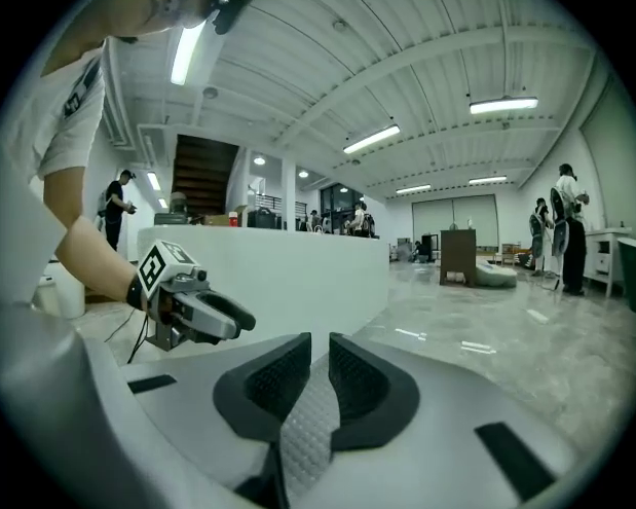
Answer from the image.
From where the picture was taken, the point at (189, 203) is about 3.07 m away.
Relative to the camera, the point at (323, 394) sits at a depth of 0.44 m.
Between the point at (292, 145) and the point at (378, 198), the lens is nearest to the point at (292, 145).
The direct distance between the point at (323, 394) and the point at (378, 198) works out to 5.60 m.
